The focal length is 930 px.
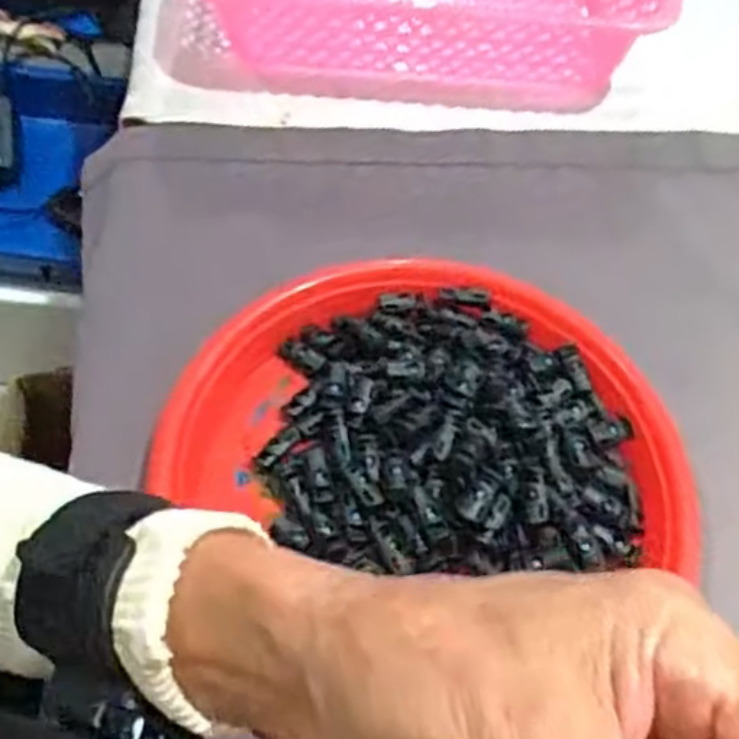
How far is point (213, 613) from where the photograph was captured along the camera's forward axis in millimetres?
229

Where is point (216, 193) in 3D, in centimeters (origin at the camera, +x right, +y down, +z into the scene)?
(-9.5, -11.0, 57.6)

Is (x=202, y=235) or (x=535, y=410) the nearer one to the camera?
(x=535, y=410)

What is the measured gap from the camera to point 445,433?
0.467 metres

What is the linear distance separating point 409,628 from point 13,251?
812mm

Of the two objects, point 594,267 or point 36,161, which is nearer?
point 594,267

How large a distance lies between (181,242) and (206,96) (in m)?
0.116

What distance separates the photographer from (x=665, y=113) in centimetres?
66.5

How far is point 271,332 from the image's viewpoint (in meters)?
0.508

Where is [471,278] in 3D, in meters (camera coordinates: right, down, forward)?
(0.056, -0.050, 0.520)

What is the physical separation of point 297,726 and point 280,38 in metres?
0.503

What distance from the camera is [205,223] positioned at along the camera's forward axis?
56.4cm

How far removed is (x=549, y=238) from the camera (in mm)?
565

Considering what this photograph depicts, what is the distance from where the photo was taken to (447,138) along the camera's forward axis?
603 millimetres

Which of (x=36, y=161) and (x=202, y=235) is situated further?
(x=36, y=161)

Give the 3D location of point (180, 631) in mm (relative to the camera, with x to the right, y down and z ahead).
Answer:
(-48, 65, 234)

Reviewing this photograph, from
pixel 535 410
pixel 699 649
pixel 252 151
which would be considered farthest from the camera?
pixel 252 151

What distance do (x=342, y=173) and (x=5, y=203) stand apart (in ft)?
1.630

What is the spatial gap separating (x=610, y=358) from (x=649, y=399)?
2.9 cm

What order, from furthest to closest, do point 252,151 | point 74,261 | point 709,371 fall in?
point 74,261, point 252,151, point 709,371

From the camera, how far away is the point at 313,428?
0.479 meters

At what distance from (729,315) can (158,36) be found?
1.400 ft

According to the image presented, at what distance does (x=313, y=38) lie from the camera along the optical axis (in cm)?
61.0
